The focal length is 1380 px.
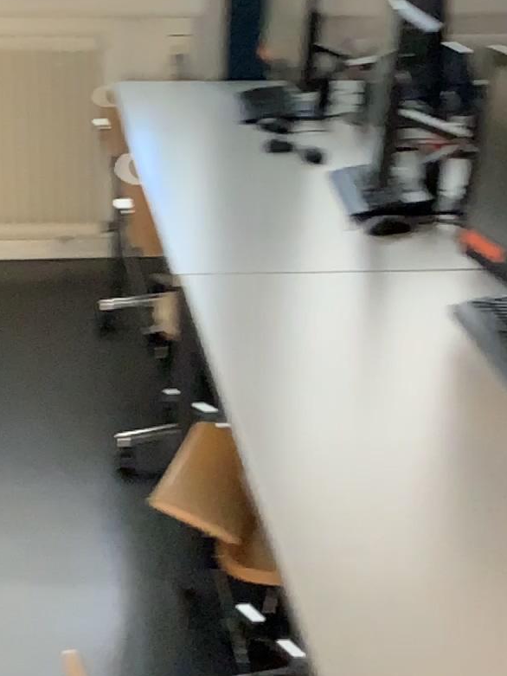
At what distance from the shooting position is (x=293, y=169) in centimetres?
372

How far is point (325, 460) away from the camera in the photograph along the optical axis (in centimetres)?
199

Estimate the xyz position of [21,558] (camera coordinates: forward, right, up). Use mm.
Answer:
(3131, -533, -506)

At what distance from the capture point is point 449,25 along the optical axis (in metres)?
4.64

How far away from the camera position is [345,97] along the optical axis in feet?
14.3

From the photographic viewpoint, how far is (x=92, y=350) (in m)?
4.38

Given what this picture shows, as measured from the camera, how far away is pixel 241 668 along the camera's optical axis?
2762 millimetres

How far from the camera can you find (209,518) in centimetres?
245

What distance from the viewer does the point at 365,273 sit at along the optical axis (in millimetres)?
2861

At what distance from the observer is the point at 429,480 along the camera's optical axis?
1.96 metres
